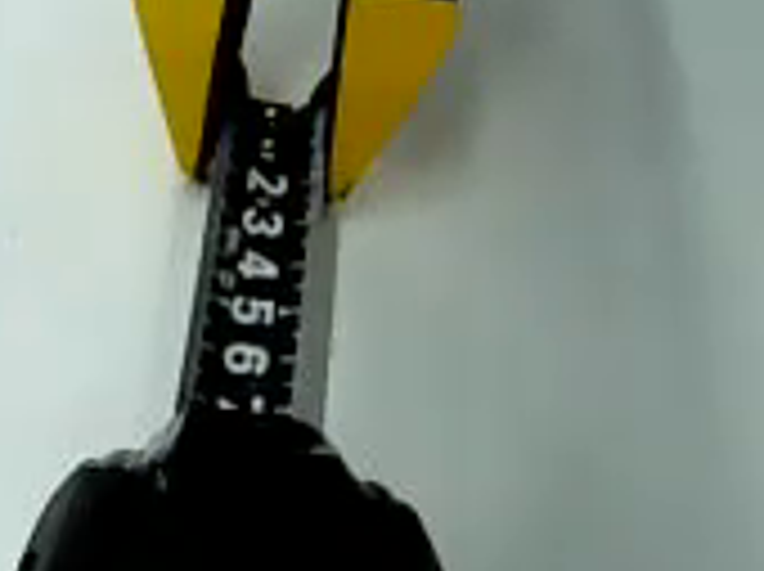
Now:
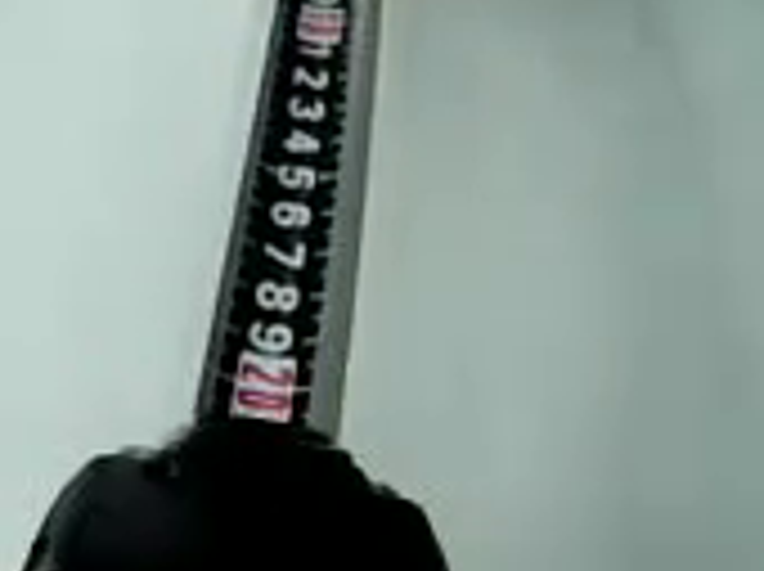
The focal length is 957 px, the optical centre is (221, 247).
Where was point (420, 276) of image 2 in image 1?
[401, 265]
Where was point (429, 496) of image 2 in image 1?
[421, 500]
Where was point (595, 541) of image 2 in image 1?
[583, 529]
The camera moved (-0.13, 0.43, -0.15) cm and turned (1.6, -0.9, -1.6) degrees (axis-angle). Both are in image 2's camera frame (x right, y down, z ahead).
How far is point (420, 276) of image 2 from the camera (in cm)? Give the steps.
Same point in image 1: (401, 265)
Lens distortion: small
With the camera's turn undone = (401, 265) rotated by (-1.6, 0.9, 1.6) degrees = (416, 297)
Disparity in y = 297 - 276 = 21 px
Pixels from centre = 297 - 247 = 50 px
Depth = (focal length * move down - pixels from centre * move ahead) / disparity = (957 * 0.43 - 50 * (-0.15)) / 21 = (411.51 - (-7.5)) / 21 = 419.01 / 21 = 20.0 cm
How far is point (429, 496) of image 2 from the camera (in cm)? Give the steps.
Same point in image 1: (421, 500)
Lens distortion: too large to triangulate
Depth by eye: about 17.1 cm
